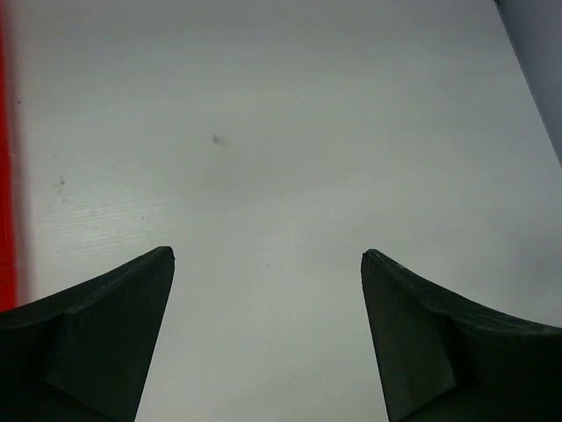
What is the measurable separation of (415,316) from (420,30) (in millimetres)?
667

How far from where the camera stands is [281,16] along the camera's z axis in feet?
1.742

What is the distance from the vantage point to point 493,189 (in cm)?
57.3

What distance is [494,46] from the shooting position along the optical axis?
65.3cm

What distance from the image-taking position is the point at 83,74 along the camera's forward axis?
42.9cm

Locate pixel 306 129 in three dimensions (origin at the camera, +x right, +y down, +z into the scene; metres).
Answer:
(0.041, -0.126, 0.499)

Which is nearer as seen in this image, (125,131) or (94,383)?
(94,383)

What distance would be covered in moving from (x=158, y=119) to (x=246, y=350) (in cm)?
31.0

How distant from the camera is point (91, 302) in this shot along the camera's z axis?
0.282 feet

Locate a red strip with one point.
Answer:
(5, 175)

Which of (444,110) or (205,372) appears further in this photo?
(444,110)

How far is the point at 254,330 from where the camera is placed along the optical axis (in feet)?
1.370

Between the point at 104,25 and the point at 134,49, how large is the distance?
0.049m

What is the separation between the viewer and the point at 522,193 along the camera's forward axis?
1.933ft

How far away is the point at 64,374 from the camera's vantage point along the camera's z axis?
0.246 ft

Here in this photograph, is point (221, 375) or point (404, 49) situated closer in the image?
point (221, 375)

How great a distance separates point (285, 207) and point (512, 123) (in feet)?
1.556

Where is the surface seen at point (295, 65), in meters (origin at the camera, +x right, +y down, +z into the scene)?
(0.027, -0.228, 0.518)
